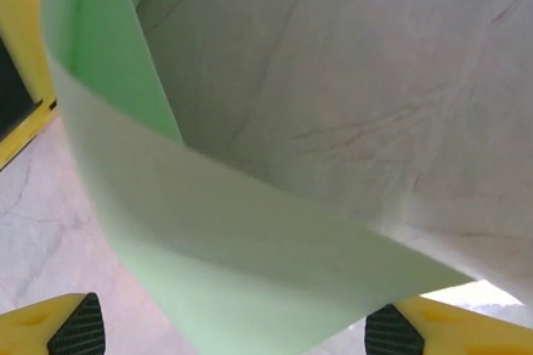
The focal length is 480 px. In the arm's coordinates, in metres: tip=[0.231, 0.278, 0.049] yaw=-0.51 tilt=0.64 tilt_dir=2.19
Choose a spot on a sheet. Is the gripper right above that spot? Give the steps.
Sheet: at (232, 269)
Where the gripper would land: (244, 307)
Error right in the image ≈ 0.000 m
Error up in the image ≈ 0.009 m
Image right, in the arm's axes = (cos(yaw), sin(yaw)) = (cos(-0.51), sin(-0.51)) = (0.873, -0.488)
Image up, in the arm's axes = (-sin(yaw), cos(yaw)) = (0.488, 0.873)
Move = error right × image right + error up × image up = 0.000 × (0.873, -0.488) + 0.009 × (0.488, 0.873) = (0.004, 0.008) m
Goal = tip + move = (0.231, 0.278) + (0.004, 0.008) = (0.235, 0.286) m
Distance to move = √(0.004² + 0.008²) = 0.009 m
Lined up (within 0.02 m)? 0.009 < 0.02, so yes
